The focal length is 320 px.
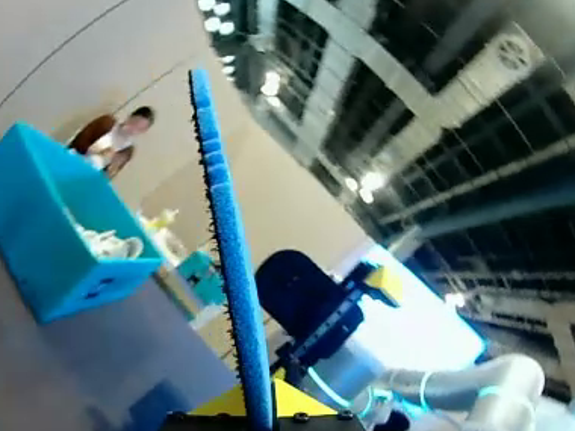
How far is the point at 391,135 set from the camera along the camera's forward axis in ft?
17.354

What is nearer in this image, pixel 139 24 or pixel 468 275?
pixel 139 24

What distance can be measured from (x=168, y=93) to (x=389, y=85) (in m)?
3.450

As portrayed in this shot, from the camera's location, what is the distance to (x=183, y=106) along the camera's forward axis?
2.499 metres

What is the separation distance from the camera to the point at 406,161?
530.7cm

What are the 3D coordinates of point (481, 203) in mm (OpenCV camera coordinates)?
(3267, -304, 4684)

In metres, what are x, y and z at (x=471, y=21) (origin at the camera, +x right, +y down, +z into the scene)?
(2.215, -2.410, 2.864)

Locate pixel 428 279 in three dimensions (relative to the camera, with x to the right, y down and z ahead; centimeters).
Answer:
(308.0, 128.9, 635.9)

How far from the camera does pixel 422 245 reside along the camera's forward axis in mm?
6360

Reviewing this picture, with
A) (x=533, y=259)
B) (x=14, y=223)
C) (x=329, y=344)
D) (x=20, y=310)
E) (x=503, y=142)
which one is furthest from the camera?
(x=533, y=259)

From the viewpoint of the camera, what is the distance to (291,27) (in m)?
5.431

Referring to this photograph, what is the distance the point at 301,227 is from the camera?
251.1cm

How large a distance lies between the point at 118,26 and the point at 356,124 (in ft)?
16.630

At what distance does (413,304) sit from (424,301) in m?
0.074

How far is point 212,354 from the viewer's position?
956 mm

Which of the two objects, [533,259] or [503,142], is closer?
[503,142]

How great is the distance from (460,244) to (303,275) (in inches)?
246.09

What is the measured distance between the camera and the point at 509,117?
339.8 centimetres

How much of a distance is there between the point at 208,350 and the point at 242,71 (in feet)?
23.170

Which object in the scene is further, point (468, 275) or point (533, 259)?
point (468, 275)

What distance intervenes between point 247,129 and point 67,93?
1609 mm

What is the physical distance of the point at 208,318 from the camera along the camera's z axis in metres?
1.780

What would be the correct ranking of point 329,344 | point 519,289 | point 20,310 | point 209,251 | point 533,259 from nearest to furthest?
point 329,344 → point 20,310 → point 209,251 → point 533,259 → point 519,289
